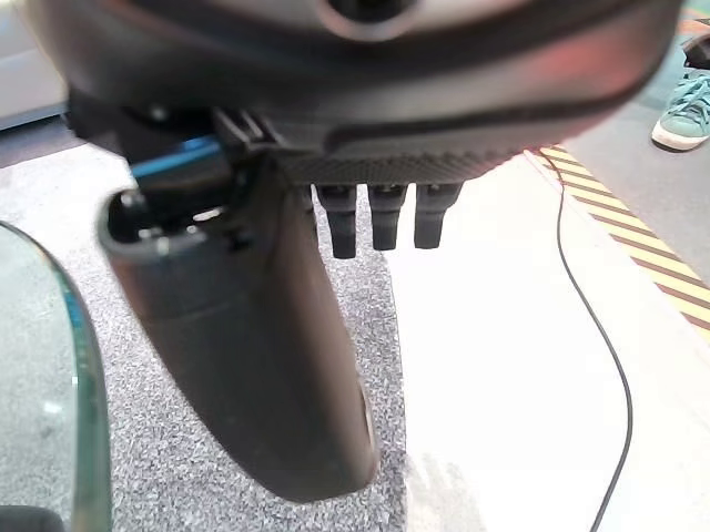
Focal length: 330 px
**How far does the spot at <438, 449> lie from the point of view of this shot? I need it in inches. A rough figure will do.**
Somewhere near 14 in.

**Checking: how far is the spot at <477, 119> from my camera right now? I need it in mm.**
Roughly 52 mm from the viewpoint.

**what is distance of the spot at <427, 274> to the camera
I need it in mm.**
485 mm.

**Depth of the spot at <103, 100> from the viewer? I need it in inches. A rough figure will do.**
Depth: 2 in.

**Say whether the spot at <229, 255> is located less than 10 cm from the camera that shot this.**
Yes

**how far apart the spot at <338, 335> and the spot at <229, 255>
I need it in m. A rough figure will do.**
That's roughly 0.03 m.

